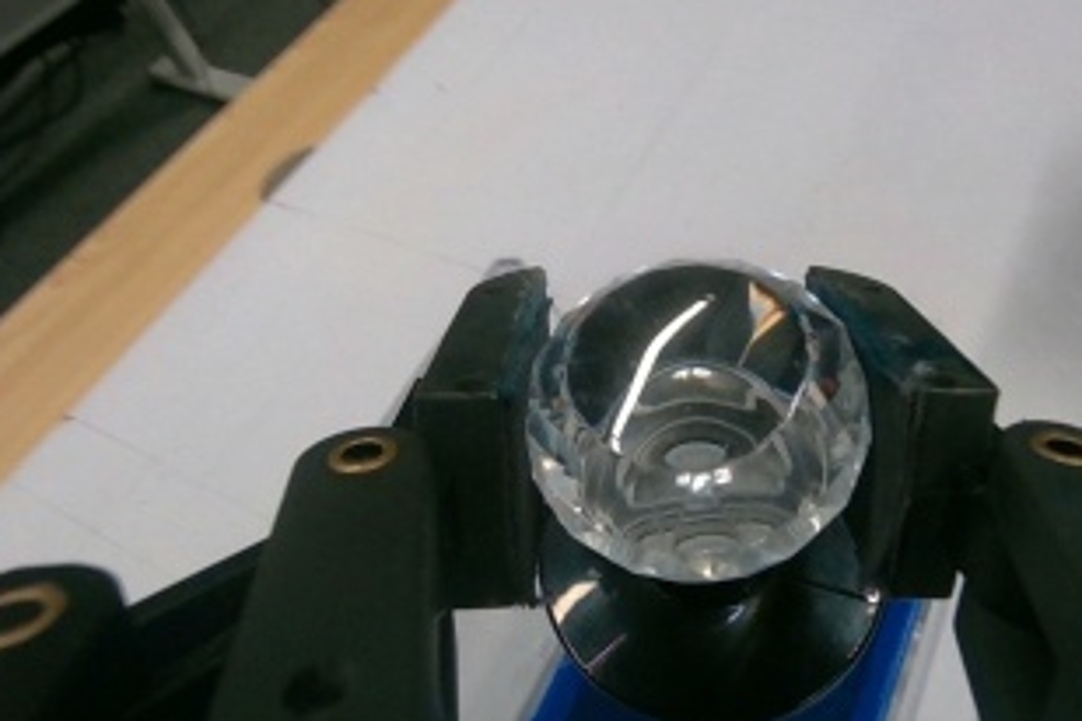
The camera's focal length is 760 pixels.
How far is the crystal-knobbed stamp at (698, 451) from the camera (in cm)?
9.8
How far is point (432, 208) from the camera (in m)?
0.321
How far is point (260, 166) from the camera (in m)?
0.373
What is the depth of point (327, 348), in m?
0.289
